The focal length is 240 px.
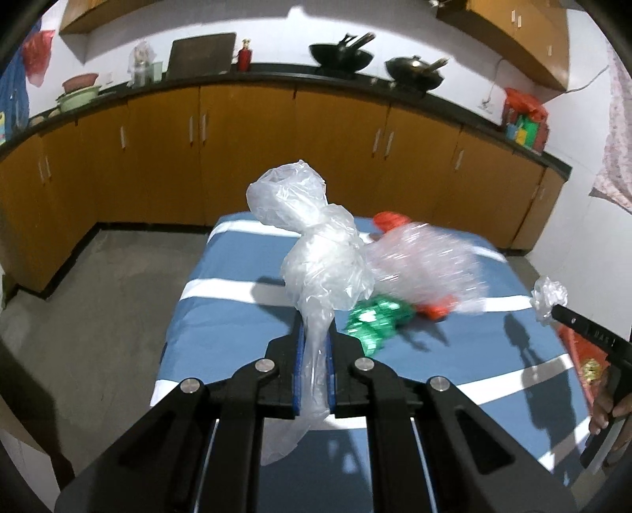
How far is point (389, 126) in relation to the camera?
86.6cm

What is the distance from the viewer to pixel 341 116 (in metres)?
0.84

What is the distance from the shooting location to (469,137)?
88.1 centimetres

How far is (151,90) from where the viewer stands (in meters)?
0.65

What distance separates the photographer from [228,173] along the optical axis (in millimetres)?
944

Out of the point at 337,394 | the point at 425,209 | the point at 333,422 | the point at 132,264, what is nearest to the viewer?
the point at 337,394

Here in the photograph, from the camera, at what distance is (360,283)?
12.6 centimetres

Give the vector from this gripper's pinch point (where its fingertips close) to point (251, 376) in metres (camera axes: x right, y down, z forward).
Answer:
(-0.020, 0.004, -0.061)

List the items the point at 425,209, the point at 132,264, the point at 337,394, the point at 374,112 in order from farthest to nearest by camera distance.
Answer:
the point at 425,209 → the point at 132,264 → the point at 374,112 → the point at 337,394

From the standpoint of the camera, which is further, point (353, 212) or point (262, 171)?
point (353, 212)

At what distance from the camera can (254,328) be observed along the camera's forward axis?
22.8 cm

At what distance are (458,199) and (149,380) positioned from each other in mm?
1552

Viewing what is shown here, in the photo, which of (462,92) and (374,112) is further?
(462,92)

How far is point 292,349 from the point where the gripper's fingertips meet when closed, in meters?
0.05

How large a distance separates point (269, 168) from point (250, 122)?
0.21 m

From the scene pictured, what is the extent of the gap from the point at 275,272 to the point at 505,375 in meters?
0.32

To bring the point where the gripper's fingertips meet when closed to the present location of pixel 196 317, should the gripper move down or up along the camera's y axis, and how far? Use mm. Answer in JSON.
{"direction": "down", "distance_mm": 29}

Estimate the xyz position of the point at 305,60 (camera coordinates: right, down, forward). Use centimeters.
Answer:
(-5.5, -113.4, 106.8)

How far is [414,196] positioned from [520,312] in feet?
2.95

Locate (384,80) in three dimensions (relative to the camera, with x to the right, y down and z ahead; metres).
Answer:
(0.417, -1.066, 1.152)

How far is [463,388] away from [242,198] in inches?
40.94

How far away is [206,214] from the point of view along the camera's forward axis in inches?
41.45

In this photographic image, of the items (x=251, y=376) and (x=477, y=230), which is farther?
(x=477, y=230)

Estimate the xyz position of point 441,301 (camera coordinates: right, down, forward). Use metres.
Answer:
(0.110, 0.039, 0.190)

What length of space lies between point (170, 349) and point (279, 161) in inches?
34.94

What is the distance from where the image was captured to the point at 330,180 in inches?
39.79

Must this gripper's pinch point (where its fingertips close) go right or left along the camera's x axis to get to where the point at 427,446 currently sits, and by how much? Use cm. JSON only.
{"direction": "right", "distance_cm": 3.2}
